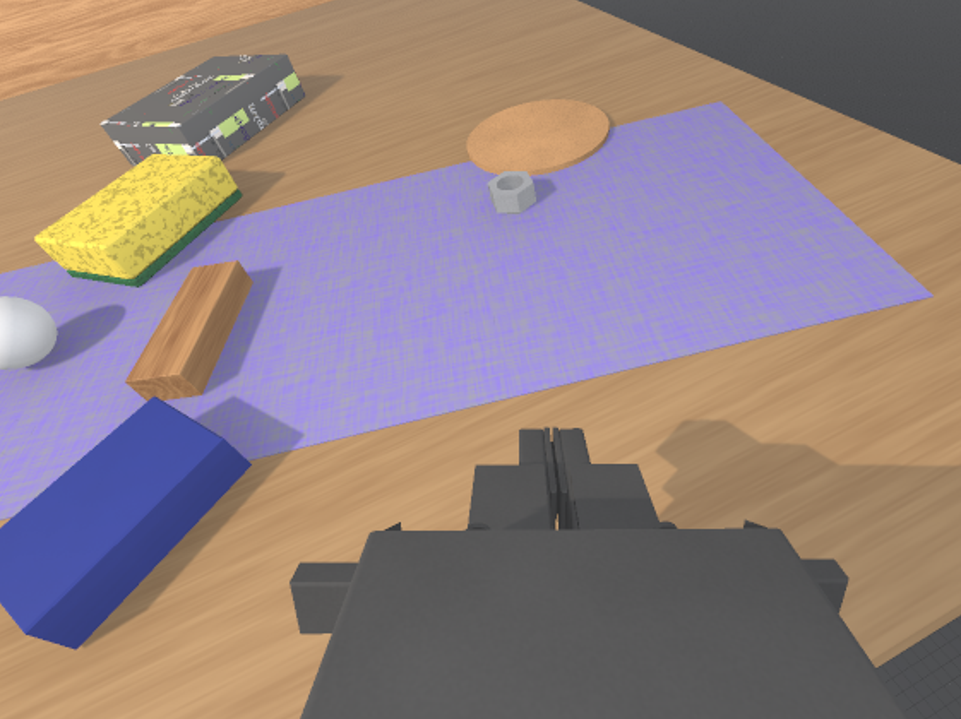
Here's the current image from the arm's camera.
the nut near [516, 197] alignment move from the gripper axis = Left 0.4 in, up 2.1 in.
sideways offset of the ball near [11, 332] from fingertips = Left 10.8 in.
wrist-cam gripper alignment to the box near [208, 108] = Left 10.2 in, up 4.3 in.
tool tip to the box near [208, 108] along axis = 13.1 in.
